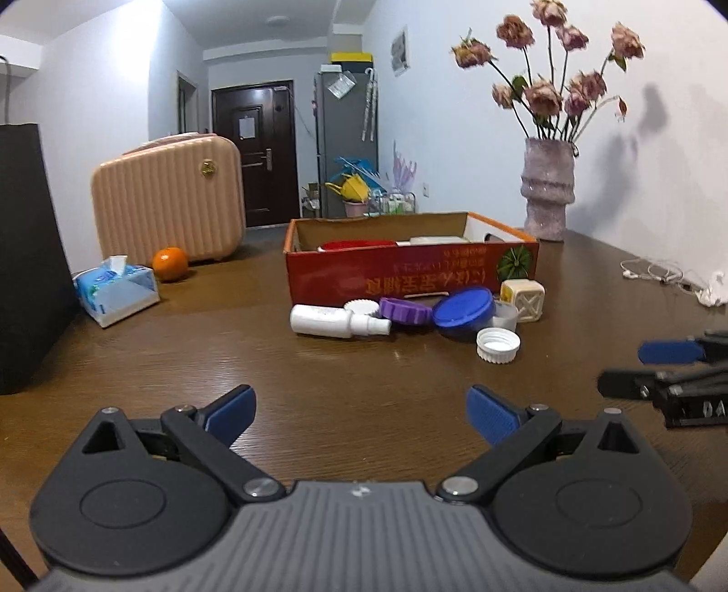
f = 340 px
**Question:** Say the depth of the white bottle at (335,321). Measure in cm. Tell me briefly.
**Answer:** It's roughly 32.4 centimeters from the lens.

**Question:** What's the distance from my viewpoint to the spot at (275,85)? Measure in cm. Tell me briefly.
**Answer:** I'd say 396.6 centimeters.

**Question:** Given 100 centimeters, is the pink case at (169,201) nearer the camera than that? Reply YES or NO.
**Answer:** YES

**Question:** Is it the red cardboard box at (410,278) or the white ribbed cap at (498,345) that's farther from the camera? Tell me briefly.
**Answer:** The more distant is the red cardboard box.

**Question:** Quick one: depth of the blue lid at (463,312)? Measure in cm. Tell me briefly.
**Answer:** It's about 32.4 centimeters away.

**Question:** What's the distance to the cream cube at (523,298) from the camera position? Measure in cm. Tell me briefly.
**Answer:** Maybe 33.8 centimeters.

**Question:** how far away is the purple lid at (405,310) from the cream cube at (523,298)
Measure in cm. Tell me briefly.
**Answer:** 13.4 centimeters or so.

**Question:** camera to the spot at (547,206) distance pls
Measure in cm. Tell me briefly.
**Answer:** Around 67.6 centimeters.

